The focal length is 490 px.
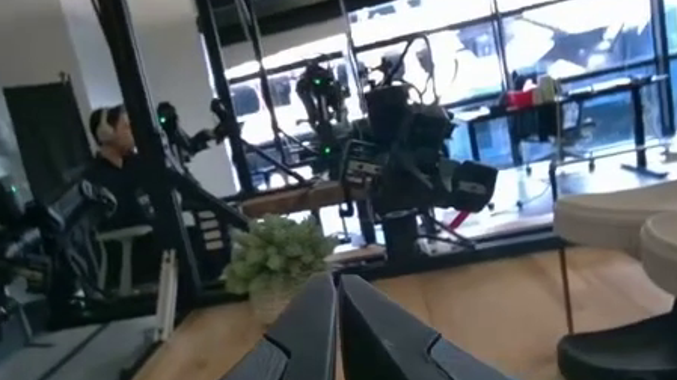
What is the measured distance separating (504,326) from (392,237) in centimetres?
25.8

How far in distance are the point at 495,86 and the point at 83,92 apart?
10.684 feet

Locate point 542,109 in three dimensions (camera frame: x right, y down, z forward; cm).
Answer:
(170.6, -67.4, 429.2)

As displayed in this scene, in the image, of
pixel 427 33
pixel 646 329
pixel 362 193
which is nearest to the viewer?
pixel 646 329

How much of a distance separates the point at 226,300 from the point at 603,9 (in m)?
4.50

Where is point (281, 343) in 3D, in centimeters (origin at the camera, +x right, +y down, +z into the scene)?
(-0.9, 2.3, 7.1)

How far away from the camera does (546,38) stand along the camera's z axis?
168.47 inches

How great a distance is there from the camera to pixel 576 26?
167.95 inches

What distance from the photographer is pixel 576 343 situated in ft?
1.41

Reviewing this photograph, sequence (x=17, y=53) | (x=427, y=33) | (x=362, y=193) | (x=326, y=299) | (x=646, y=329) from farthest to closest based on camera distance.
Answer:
(x=427, y=33)
(x=17, y=53)
(x=362, y=193)
(x=646, y=329)
(x=326, y=299)

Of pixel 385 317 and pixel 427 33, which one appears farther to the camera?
pixel 427 33

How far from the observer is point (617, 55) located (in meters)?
4.29

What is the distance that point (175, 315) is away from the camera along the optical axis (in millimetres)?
779

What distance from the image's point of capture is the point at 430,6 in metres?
4.27

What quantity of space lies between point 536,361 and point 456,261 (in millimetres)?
309

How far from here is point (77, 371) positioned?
2.067 feet

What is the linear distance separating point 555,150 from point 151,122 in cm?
418.4

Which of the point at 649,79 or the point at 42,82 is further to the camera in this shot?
the point at 649,79

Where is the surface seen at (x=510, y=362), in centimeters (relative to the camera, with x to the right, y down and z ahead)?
(16.4, 16.6, 47.4)

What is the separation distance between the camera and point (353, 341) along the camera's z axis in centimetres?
8.6

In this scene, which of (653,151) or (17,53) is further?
(653,151)

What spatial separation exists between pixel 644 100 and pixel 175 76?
3830mm

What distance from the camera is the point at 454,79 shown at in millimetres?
4333
